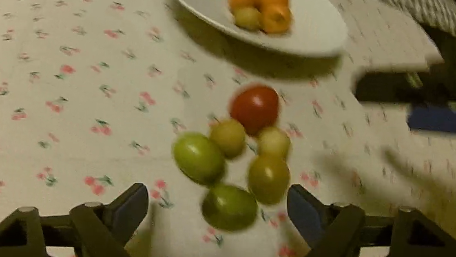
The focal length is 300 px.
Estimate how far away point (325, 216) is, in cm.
10.0
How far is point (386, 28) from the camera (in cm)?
43.9
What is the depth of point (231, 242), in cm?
17.8
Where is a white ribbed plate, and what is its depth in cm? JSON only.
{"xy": [312, 31], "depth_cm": 32.9}
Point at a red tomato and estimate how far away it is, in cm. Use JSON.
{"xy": [255, 104], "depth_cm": 21.9}
